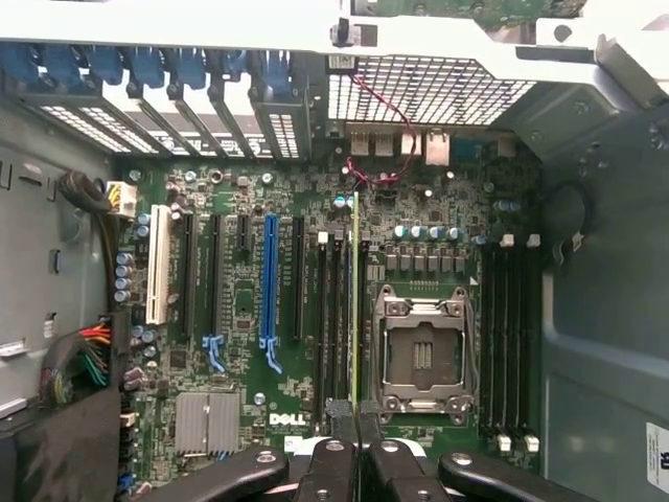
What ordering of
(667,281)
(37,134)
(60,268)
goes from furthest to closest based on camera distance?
(60,268)
(37,134)
(667,281)

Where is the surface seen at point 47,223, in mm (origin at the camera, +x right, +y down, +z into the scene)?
(-170, -19, 242)

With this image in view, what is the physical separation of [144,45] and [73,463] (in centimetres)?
22.3

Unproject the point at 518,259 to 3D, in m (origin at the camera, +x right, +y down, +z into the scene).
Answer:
(0.142, 0.003, 0.314)

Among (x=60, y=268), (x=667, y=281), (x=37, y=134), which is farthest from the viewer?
(x=60, y=268)

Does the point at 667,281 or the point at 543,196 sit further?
the point at 543,196

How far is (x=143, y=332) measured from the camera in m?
0.303

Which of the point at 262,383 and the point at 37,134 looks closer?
the point at 37,134

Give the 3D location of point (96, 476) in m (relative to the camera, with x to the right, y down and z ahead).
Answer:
(-0.147, 0.136, 0.252)

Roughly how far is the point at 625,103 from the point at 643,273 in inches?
3.57

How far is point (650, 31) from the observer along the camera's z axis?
0.176 metres

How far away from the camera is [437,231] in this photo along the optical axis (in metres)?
0.309

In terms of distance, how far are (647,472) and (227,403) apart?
256 mm

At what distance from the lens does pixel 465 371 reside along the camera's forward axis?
309 millimetres

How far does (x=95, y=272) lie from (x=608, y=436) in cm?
35.0

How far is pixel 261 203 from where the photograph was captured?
314mm

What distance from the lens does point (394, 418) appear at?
0.308 meters

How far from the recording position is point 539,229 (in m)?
0.318

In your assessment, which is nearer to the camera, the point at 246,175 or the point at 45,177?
the point at 45,177

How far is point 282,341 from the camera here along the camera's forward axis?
309 mm

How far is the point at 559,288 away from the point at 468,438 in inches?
5.16

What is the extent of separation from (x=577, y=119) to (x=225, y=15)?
18.3 centimetres

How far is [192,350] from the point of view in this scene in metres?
0.307
